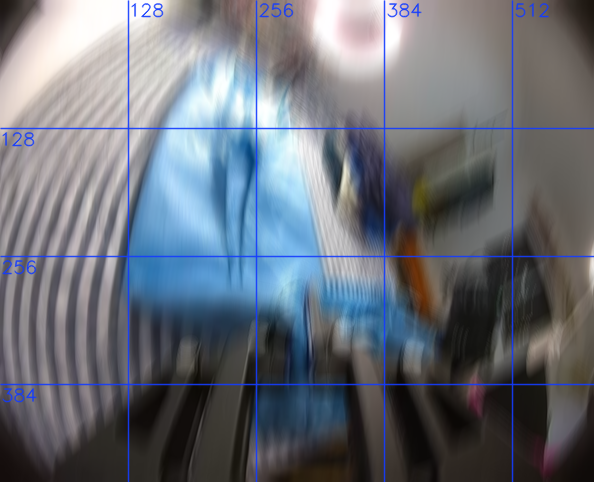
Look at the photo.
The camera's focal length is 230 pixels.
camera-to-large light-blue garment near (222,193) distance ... 288 mm.
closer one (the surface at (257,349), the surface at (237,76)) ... The surface at (257,349).
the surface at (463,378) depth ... 145 mm.
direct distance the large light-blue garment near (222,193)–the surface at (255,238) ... 76 mm.
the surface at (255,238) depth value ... 293 mm.
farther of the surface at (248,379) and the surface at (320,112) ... The surface at (320,112).
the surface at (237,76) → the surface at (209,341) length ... 568 mm.
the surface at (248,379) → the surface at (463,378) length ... 219 mm.
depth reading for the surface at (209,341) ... 202 mm.
